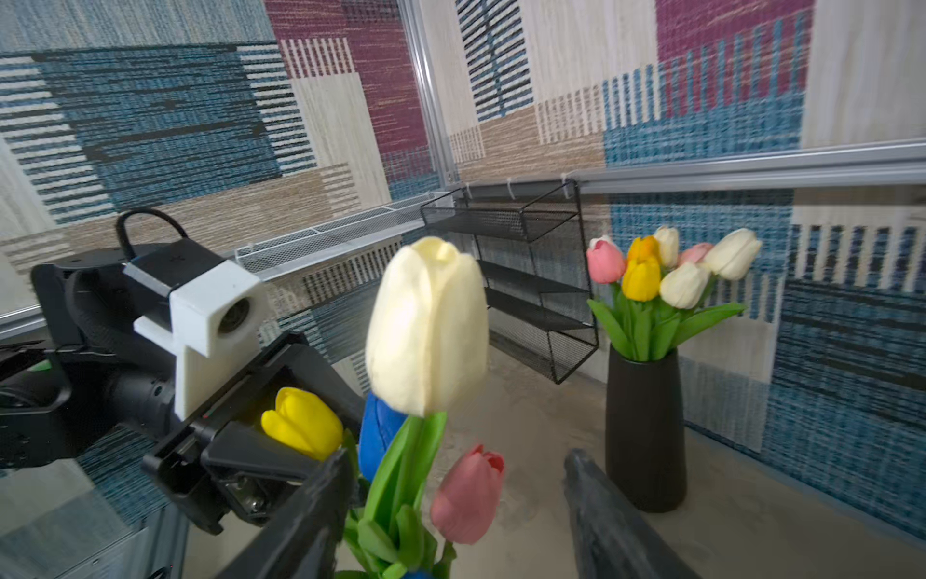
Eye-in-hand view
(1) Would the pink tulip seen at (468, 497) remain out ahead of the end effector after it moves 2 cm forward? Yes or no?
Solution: Yes.
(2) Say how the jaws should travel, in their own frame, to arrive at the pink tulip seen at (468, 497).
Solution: Right: 0.6 cm, down: 6.8 cm and forward: 3.5 cm.
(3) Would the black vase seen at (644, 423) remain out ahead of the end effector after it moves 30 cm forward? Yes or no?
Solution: No.
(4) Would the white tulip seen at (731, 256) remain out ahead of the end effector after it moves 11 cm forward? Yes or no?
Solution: Yes.
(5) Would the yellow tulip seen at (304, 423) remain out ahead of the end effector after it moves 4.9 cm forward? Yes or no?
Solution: Yes.
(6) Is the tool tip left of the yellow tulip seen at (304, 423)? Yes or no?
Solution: No.
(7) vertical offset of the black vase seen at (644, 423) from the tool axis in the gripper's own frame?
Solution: Down: 22.1 cm.
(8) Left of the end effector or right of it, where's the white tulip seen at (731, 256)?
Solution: right
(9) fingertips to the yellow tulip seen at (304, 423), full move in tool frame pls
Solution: Left: 8.0 cm, down: 5.1 cm and forward: 6.3 cm.
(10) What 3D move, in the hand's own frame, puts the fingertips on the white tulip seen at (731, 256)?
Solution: Right: 24.5 cm, down: 2.0 cm and forward: 20.4 cm.
